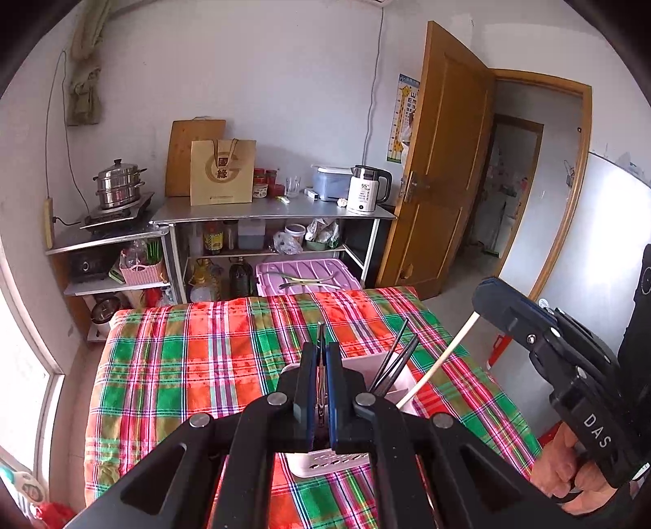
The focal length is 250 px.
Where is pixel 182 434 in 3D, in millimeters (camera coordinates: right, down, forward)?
(-43, 46, 57)

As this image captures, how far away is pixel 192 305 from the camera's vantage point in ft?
1.71

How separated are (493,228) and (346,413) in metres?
4.27

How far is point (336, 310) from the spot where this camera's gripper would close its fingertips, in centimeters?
44.8

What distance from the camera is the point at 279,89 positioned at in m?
1.09

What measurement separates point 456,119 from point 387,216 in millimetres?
798

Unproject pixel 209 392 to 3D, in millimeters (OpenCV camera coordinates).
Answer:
(-184, 175, 351)

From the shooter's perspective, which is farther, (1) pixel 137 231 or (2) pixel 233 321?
(1) pixel 137 231

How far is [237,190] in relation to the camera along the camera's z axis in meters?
1.11

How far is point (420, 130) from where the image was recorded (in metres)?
1.05

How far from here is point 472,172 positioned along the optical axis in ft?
4.63

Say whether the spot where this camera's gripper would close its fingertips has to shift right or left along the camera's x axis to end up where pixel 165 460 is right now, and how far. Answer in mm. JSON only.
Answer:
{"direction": "left", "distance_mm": 44}

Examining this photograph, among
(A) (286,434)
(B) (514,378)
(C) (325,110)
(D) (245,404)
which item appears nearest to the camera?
(A) (286,434)

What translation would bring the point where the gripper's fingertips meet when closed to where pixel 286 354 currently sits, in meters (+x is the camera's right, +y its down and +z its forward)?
(-0.066, 0.095, 0.318)

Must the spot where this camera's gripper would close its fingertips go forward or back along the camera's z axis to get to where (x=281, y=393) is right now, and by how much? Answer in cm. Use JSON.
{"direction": "back", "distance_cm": 5.0}

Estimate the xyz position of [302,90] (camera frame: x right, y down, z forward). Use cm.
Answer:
(-11.7, -113.6, 113.1)

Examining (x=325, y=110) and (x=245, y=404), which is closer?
(x=245, y=404)

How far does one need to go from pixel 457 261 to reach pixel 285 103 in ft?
8.63

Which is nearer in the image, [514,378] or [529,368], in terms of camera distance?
[529,368]

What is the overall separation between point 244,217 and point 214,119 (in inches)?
26.67

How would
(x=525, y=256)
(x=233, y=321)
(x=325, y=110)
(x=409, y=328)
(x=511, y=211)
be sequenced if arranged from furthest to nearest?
(x=511, y=211), (x=525, y=256), (x=325, y=110), (x=409, y=328), (x=233, y=321)

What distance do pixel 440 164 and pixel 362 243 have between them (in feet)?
2.28

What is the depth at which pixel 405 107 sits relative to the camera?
1370mm

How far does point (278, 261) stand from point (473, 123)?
1.60 m

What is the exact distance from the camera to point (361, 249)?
149.2cm

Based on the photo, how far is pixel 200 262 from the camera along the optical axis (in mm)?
1399

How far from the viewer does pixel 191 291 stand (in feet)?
4.25
